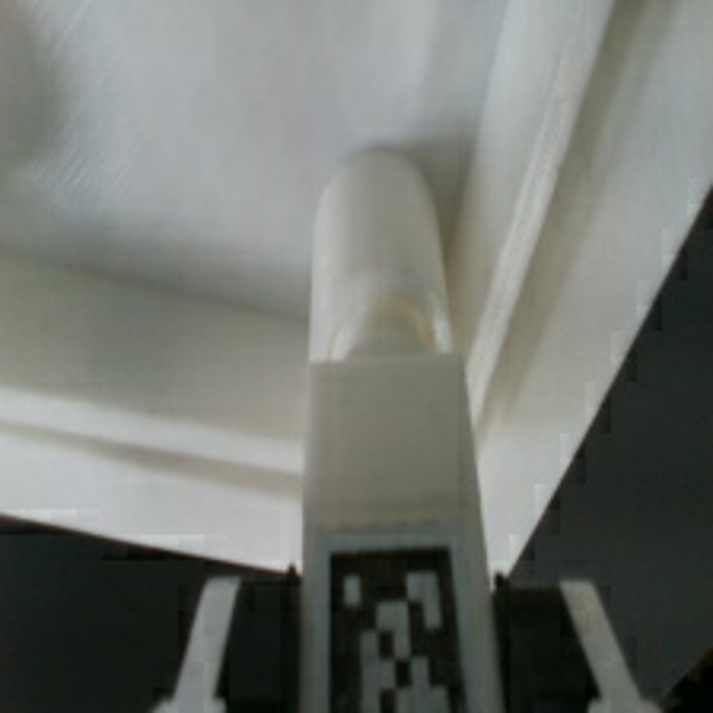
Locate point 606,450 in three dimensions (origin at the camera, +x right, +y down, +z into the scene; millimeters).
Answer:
(84, 19, 174)

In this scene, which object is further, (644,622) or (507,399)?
(644,622)

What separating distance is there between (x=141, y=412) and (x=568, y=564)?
0.532 feet

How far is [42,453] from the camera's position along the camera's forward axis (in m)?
0.124

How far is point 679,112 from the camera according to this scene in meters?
0.092

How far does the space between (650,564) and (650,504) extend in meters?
0.025

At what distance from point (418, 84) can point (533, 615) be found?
0.235 ft

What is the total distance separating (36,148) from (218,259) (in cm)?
4.4

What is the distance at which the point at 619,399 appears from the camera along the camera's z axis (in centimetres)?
16.4

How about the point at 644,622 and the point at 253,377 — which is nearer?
the point at 253,377

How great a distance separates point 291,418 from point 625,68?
0.280 feet

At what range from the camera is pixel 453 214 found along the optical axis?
0.429 ft

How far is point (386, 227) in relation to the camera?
0.112m

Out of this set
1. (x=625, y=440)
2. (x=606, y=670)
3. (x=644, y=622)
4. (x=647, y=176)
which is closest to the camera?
(x=606, y=670)

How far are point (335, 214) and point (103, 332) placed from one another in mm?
61

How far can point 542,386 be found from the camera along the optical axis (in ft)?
0.395

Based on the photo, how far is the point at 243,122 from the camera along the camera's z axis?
119mm

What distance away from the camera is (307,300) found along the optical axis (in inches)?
5.55

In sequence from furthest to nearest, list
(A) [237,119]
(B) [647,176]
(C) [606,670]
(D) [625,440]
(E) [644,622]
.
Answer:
(E) [644,622]
(D) [625,440]
(A) [237,119]
(B) [647,176]
(C) [606,670]

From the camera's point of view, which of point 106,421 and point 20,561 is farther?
point 20,561

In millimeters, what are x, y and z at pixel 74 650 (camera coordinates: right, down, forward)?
(-125, 74, 220)

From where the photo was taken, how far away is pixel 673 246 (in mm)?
103

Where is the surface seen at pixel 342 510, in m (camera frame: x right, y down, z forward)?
(-0.003, 0.014, 0.075)
